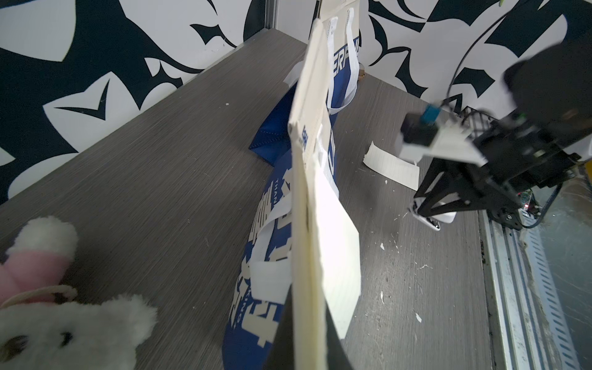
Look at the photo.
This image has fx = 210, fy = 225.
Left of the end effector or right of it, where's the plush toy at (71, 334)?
From what I can see, left.
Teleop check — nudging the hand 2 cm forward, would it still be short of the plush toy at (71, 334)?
Yes.
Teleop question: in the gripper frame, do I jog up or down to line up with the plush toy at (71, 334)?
It's down.
